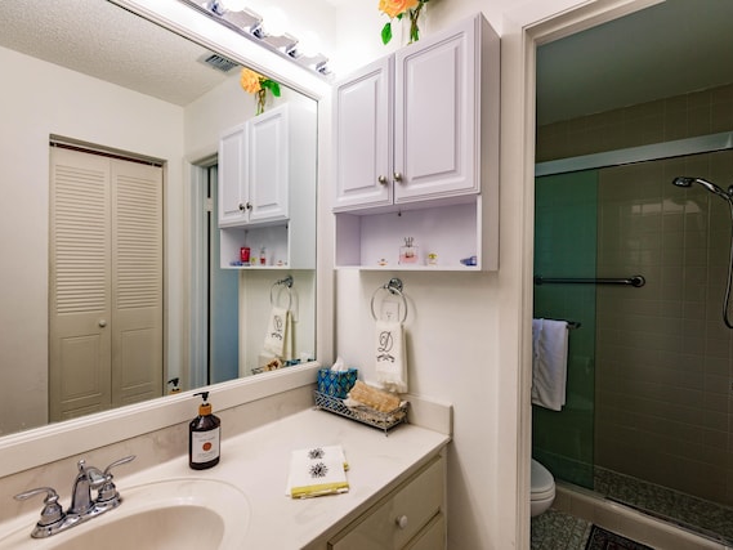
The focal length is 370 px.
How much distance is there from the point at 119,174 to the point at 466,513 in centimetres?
148

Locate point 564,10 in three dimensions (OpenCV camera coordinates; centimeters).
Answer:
(55, -73, 104)

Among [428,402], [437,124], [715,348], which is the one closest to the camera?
[437,124]

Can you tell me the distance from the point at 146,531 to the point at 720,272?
276 cm

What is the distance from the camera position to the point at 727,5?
138 centimetres

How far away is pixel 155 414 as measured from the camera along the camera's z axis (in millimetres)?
1036

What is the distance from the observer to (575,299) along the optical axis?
7.57 feet

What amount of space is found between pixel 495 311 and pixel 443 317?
0.18 metres

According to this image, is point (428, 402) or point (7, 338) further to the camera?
point (428, 402)

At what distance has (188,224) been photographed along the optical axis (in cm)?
117

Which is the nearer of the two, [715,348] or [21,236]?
[21,236]

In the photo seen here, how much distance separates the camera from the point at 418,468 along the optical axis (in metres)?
1.11

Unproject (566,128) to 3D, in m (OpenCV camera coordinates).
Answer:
(1.34, -0.98, 2.51)

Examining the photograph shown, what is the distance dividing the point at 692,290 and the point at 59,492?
9.41ft

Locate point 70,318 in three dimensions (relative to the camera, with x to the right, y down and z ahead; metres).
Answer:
(-0.74, 0.11, 0.94)

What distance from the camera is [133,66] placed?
1.04m

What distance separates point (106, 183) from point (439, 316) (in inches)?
41.9

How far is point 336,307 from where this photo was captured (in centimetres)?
161

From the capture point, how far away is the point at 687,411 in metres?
2.16

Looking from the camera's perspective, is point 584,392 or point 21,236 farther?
point 584,392

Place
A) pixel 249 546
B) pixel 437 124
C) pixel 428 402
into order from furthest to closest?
pixel 428 402 > pixel 437 124 > pixel 249 546

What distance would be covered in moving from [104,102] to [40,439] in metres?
0.84

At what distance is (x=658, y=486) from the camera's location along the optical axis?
2231 millimetres
